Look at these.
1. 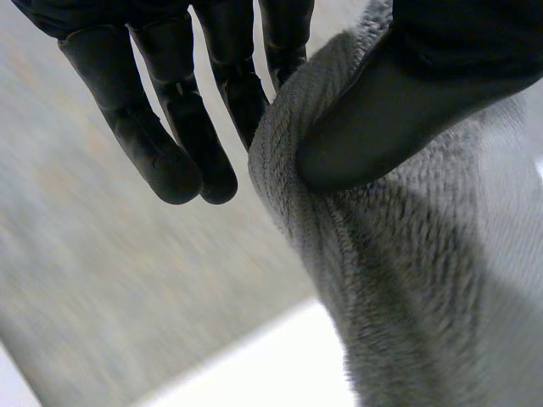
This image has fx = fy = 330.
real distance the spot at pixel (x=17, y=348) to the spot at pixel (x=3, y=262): 0.14 metres.
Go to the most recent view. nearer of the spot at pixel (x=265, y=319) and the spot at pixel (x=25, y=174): The spot at pixel (x=25, y=174).
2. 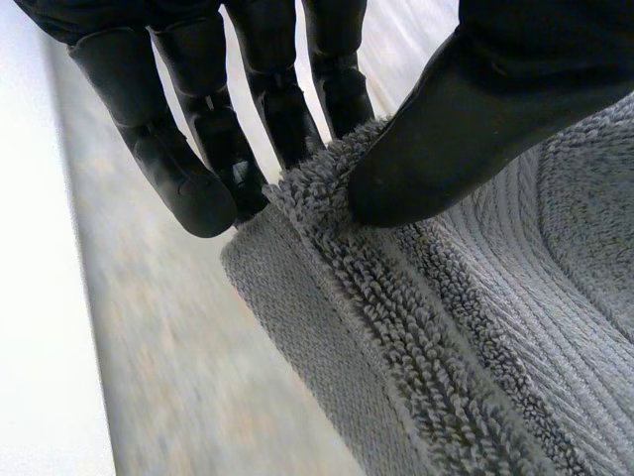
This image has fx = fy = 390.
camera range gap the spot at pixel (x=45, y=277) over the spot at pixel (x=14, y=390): 0.09 metres.
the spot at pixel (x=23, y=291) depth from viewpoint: 0.49 metres.
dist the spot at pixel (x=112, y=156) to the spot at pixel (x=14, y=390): 0.38 metres.
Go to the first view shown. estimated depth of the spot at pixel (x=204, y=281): 0.61 metres.
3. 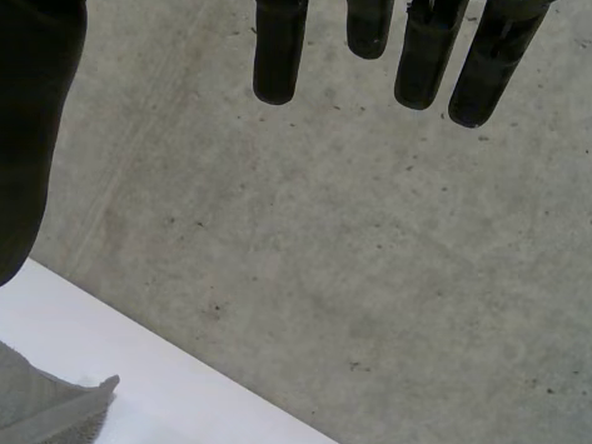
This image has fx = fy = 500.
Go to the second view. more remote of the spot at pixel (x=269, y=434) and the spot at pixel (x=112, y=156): The spot at pixel (x=112, y=156).
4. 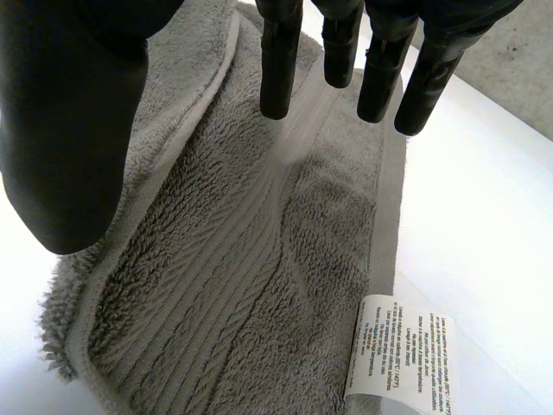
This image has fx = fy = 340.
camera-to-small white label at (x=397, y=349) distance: 0.13 metres.
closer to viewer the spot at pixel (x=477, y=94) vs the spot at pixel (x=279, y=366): The spot at pixel (x=279, y=366).
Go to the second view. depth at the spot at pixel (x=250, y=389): 0.53 metres.
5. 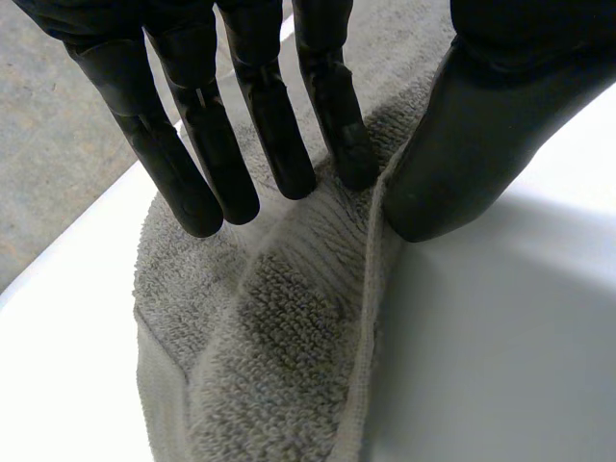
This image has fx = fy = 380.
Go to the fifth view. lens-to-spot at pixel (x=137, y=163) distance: 0.62 metres.
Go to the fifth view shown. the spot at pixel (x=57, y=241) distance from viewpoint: 0.56 metres.
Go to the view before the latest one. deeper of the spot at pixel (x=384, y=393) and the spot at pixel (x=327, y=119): The spot at pixel (x=327, y=119).
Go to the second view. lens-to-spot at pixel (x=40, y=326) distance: 0.49 metres.
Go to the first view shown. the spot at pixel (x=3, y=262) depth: 0.53 metres.
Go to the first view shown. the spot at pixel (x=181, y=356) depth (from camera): 0.61 metres.
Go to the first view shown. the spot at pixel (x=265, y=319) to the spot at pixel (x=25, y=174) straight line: 0.48 metres.
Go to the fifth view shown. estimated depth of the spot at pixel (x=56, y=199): 0.59 metres.
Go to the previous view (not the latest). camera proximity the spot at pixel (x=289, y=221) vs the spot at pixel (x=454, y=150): The spot at pixel (x=289, y=221).
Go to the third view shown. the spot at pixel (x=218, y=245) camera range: 0.67 metres.
